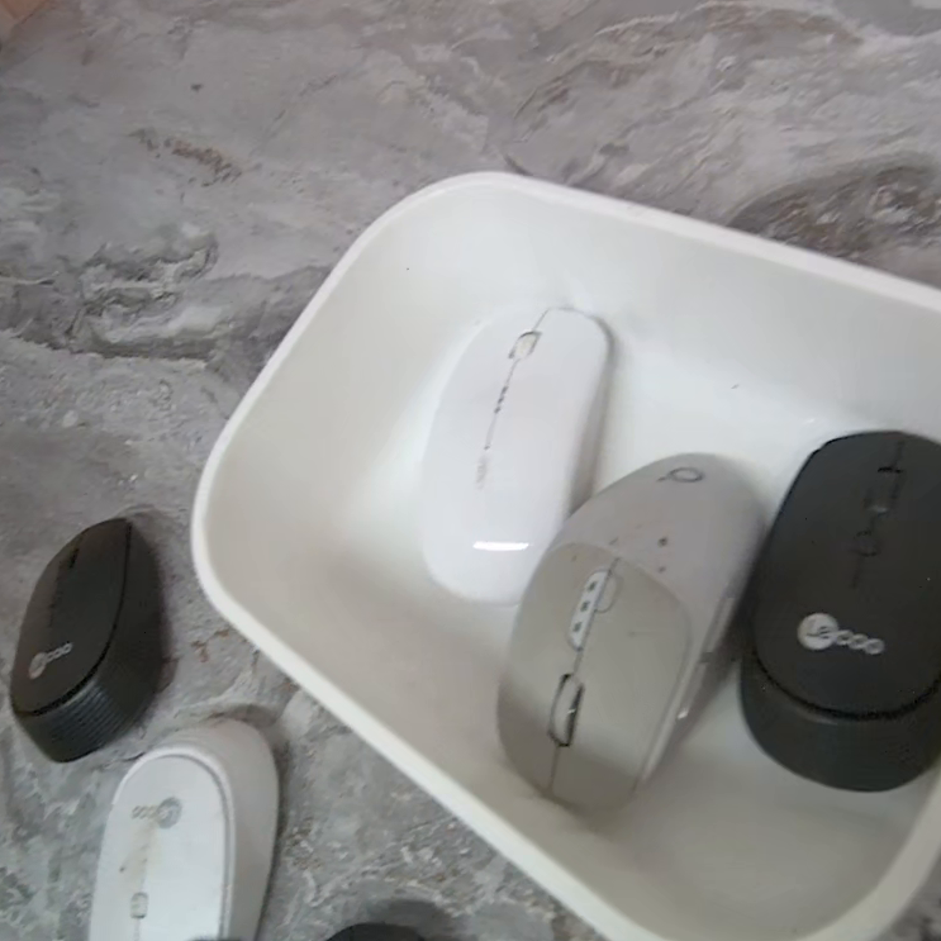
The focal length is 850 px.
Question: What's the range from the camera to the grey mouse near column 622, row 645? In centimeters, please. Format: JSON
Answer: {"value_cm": 24.2}

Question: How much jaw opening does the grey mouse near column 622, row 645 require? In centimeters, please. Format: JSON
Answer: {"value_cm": 6.3}

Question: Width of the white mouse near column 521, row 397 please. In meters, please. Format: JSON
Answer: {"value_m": 0.059}

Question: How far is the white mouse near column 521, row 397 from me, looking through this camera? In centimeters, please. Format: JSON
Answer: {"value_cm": 30.2}

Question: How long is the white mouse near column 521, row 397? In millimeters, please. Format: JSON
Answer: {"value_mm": 109}

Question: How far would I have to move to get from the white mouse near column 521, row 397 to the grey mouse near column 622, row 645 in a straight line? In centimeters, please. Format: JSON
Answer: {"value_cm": 10.0}

